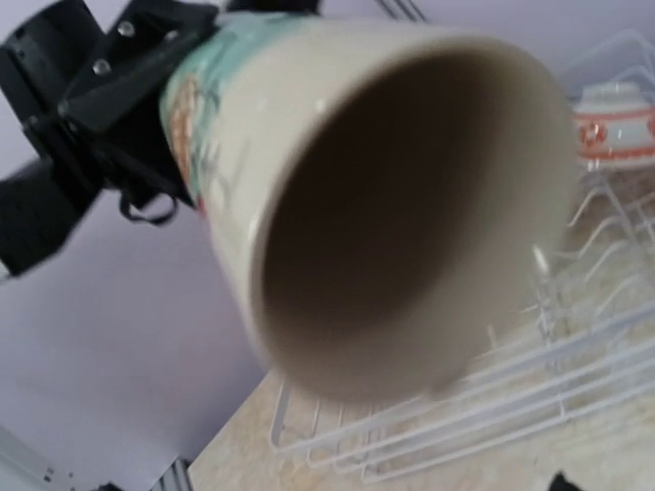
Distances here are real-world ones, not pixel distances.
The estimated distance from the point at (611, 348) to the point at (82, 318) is 0.613 m.
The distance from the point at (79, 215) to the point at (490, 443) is 0.351 m.
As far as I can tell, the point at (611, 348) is 0.377 m from the camera.
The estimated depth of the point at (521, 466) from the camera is 0.366 m.
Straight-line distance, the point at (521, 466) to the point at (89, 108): 0.373 m.
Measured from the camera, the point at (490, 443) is 0.400 m away.
